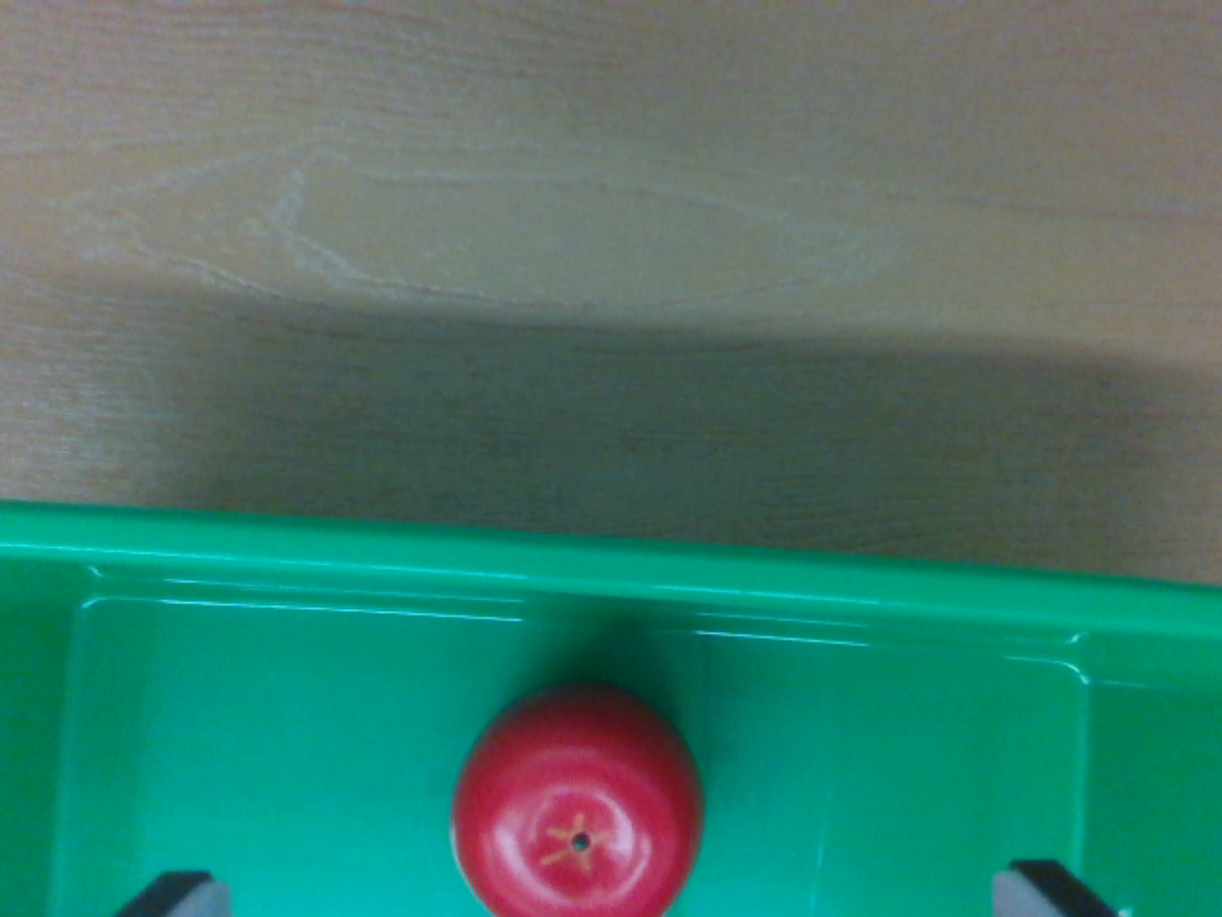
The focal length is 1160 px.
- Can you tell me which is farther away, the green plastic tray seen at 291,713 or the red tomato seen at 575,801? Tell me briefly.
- The green plastic tray is more distant.
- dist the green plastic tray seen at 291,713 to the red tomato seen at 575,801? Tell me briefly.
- Best guess: 0.120 metres.
